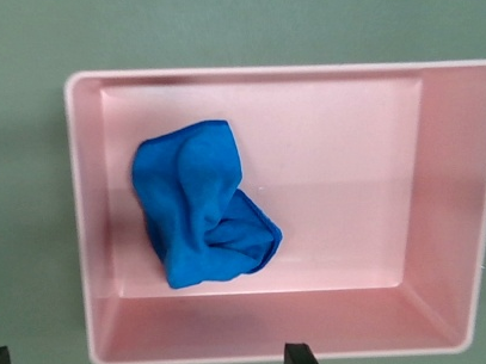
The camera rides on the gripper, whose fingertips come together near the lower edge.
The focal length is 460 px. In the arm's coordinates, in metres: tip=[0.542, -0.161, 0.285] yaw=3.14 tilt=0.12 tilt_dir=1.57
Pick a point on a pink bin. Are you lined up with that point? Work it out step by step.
Pink bin: at (370, 159)
Where the gripper would land: (163, 184)
Offset right in the image ~ 0.197 m
Offset up in the image ~ 0.013 m
Image right, in the arm's axes = (cos(yaw), sin(yaw)) = (cos(3.14), sin(3.14)) = (-1.000, 0.002)
Image up, in the arm's axes = (-sin(yaw), cos(yaw)) = (-0.002, -1.000)
Move = offset right * image right + offset up * image up = 0.197 * (-1.000, 0.002) + 0.013 * (-0.002, -1.000) = (-0.197, -0.013) m
Goal = tip + move = (0.542, -0.161) + (-0.197, -0.013) = (0.345, -0.174) m
Length of the move = sqrt((-0.197)**2 + (-0.013)**2) = 0.197 m
Lined up (within 0.02 m)? 0.197 >= 0.02, so no
